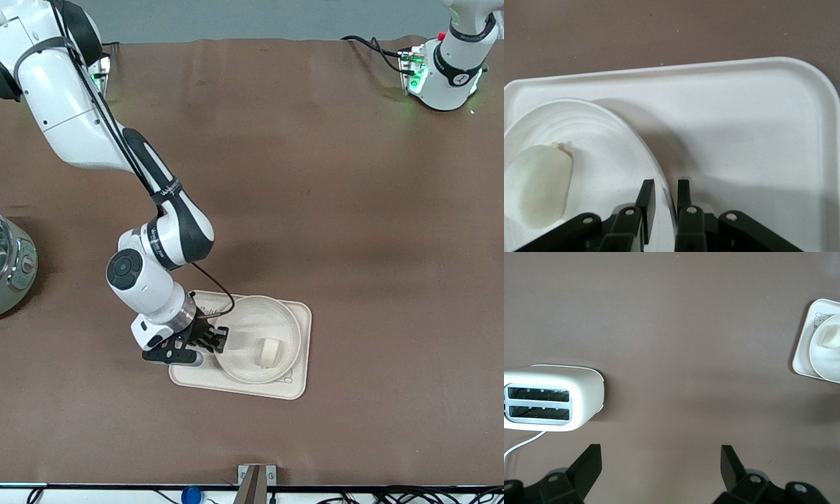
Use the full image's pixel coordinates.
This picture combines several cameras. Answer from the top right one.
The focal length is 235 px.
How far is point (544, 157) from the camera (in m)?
0.17
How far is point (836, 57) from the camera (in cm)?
14.4
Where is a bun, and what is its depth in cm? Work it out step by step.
Location: (534, 186)
Edges: (526, 226), (542, 145)
Size in pixels = sqrt((542 - 526)^2 + (226 - 145)^2) = 83 px
True size ≈ 5.6 cm
Distance = focal length * true size / size in pixels = 235 * 5.6 / 83 = 15.9 cm
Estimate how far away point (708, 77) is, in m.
0.17
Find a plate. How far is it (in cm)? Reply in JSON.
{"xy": [601, 143], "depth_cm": 18.5}
